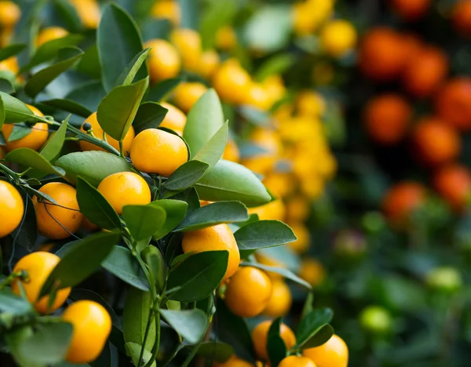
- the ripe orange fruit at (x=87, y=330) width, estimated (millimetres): 36
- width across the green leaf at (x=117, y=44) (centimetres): 3
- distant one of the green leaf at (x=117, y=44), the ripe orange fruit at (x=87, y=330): green leaf
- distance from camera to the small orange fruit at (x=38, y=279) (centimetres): 50
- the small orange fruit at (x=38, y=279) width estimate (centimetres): 4
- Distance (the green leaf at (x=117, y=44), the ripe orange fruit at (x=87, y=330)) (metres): 0.26
